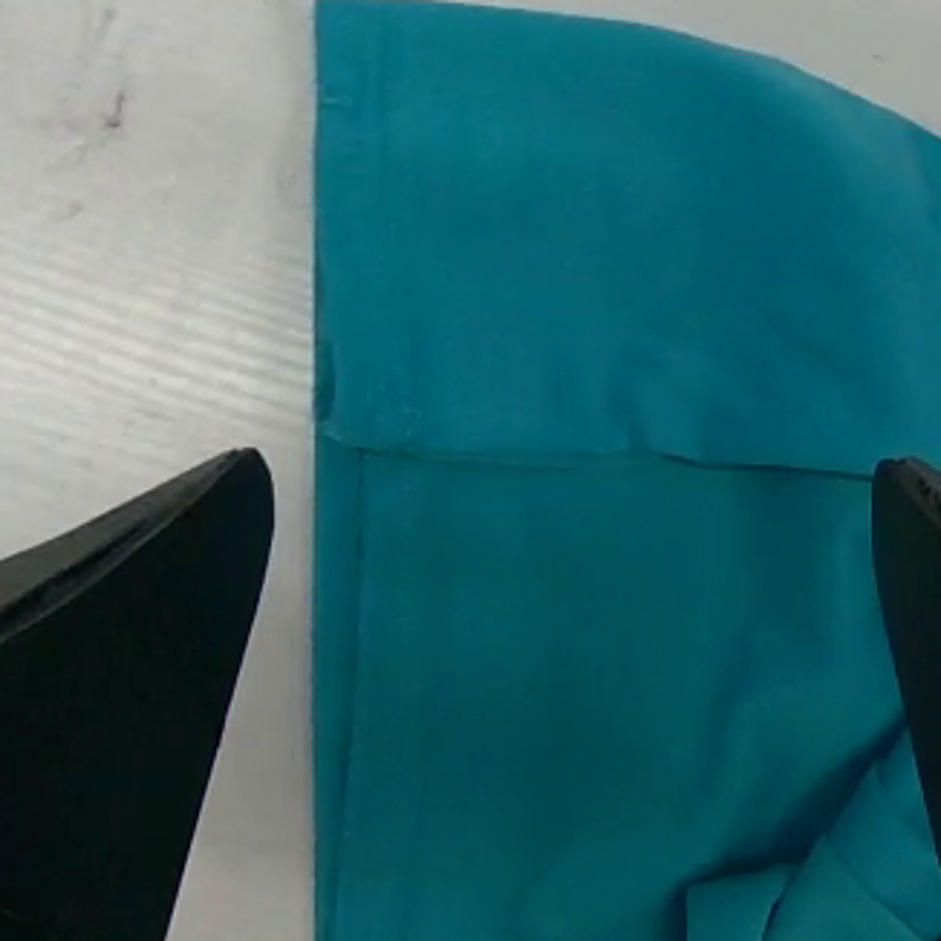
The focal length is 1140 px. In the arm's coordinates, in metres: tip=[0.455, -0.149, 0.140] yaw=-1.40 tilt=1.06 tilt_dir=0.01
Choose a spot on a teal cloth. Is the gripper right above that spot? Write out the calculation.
Teal cloth: at (648, 287)
Where the gripper would land: (453, 493)
Error right in the picture ~ 0.044 m
Error up in the picture ~ 0.050 m
Picture right, in the arm's axes = (cos(yaw), sin(yaw)) = (cos(-1.40), sin(-1.40)) = (0.170, -0.985)
Picture up, in the arm's axes = (-sin(yaw), cos(yaw)) = (0.985, 0.170)
Move = error right * picture right + error up * picture up = 0.044 * (0.170, -0.985) + 0.050 * (0.985, 0.170) = (0.057, -0.035) m
Goal = tip + move = (0.455, -0.149) + (0.057, -0.035) = (0.512, -0.184) m
Length of the move = sqrt(0.057**2 + (-0.035)**2) = 0.067 m
Lined up (within 0.02 m)? 0.067 >= 0.02, so no
